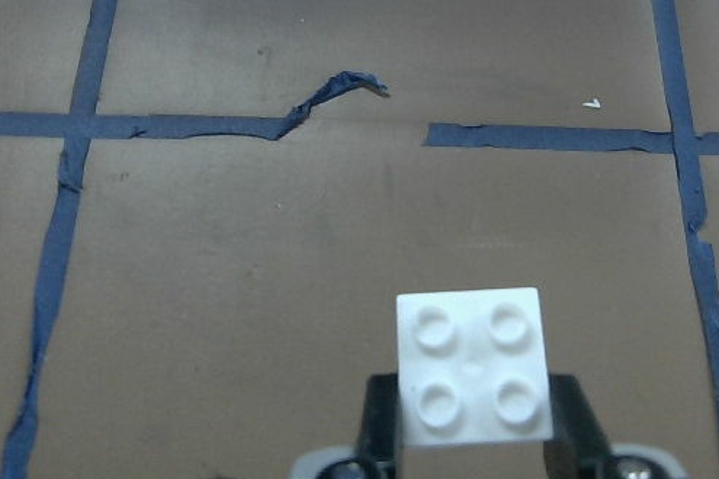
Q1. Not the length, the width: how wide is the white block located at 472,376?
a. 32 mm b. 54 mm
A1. a.

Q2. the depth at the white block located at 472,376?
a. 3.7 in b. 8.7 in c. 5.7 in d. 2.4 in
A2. c.

